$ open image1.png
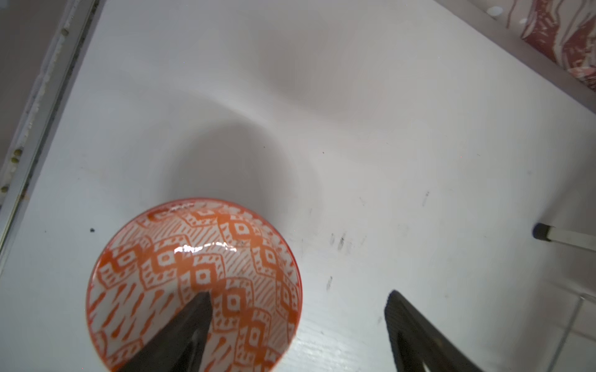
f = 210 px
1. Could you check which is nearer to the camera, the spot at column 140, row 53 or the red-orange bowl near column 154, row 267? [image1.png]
red-orange bowl near column 154, row 267
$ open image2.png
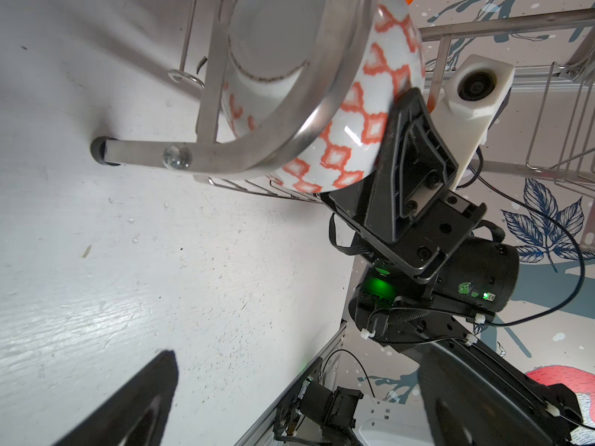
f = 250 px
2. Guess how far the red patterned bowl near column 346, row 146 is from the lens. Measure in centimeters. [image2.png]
11.2
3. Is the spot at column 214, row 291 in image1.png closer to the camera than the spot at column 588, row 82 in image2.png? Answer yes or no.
Yes
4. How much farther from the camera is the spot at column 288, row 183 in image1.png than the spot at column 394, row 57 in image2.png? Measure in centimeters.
7.7
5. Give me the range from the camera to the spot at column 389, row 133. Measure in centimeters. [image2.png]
11.5
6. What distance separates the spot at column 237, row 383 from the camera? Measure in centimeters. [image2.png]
33.9
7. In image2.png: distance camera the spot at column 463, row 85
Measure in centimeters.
17.8
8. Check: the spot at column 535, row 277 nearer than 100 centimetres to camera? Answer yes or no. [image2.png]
Yes
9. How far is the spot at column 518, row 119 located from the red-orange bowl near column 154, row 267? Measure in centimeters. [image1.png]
33.0
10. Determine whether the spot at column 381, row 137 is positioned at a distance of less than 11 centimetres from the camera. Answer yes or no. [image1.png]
No
